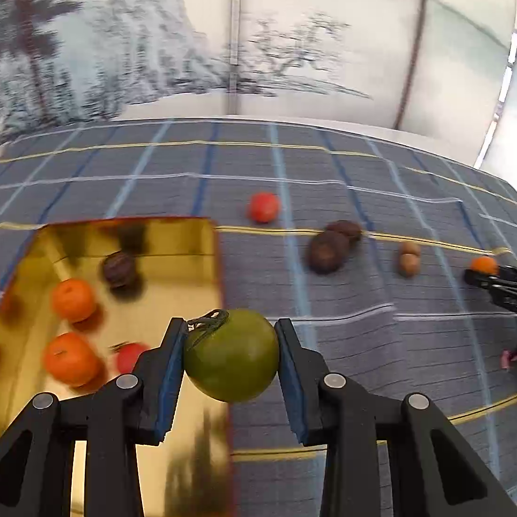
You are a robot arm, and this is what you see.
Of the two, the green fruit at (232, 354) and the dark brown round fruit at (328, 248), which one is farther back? the dark brown round fruit
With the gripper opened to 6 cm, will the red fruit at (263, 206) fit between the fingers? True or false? true
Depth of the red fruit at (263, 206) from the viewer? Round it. 30 cm
